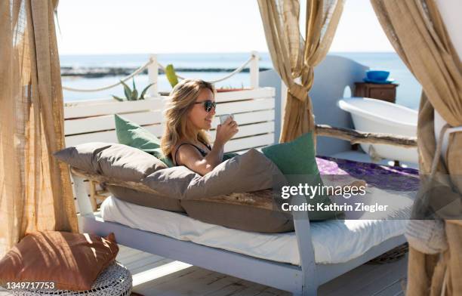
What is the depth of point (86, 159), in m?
3.178
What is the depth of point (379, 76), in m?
7.260
